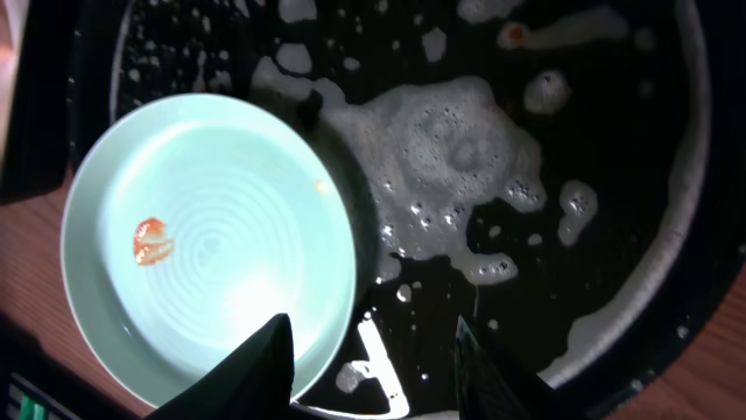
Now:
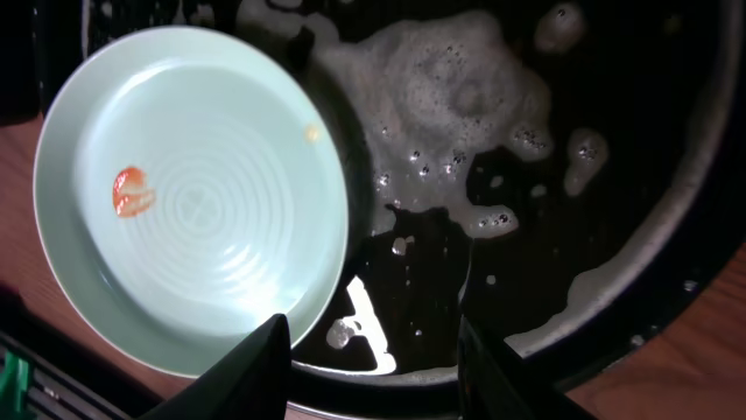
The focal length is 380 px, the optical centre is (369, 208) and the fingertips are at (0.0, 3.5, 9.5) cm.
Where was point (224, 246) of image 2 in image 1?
[238, 291]
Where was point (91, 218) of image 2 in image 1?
[113, 267]
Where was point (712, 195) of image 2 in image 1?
[698, 243]
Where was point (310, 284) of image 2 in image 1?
[320, 330]
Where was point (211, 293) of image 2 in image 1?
[224, 337]
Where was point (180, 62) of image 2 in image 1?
[196, 124]
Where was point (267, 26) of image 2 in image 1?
[279, 89]
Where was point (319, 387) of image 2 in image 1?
out of view
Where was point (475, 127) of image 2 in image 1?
[473, 180]
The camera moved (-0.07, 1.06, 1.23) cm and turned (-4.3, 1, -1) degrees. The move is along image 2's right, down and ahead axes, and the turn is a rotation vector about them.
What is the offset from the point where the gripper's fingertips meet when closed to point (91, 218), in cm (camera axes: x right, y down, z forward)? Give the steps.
In image 1: (113, 267)
Lens distortion: small
Without the rotation = (113, 267) rotated by (4.3, -1, 1) degrees = (105, 234)
Shift in y = 234 − 218 = 16 px
Pixels from centre = 234 − 208 = 26 px
Depth = (focal length × move down − pixels from centre × move ahead) ÷ shift = (380 × 1.06 − 26 × 1.23) ÷ 16 = (402.8 − 31.98) ÷ 16 = 370.82 ÷ 16 = 23.2 cm
Right of the camera ≈ -17.2 cm
Down from the camera ≈ 0.6 cm
From the fingertips = (right, down, depth) − fingertips = (-17.2, 0.6, 23.2) − (0.0, 3.5, 9.5) = (-17.2, -2.9, 13.7) cm
Between the fingers? no
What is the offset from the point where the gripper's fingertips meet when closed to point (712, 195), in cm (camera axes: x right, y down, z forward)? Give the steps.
In image 1: (698, 243)
Lens distortion: small
Without the rotation = (698, 243) rotated by (4.3, -1, 1) degrees = (685, 220)
Shift in x = 685 − 712 = -27 px
Pixels from centre = 685 − 369 = 316 px
Depth = (focal length × move right − pixels from centre × move ahead) ÷ shift = (380 × (-0.07) − 316 × 1.23) ÷ (-27) = (-26.6 − 388.68) ÷ (-27) = -415.28 ÷ (-27) = 15.4 cm
Right of the camera ≈ 14.1 cm
Down from the camera ≈ -0.5 cm
From the fingertips = (right, down, depth) − fingertips = (14.1, -0.5, 15.4) − (0.0, 3.5, 9.5) = (14.1, -4.0, 5.9) cm
Between the fingers? no
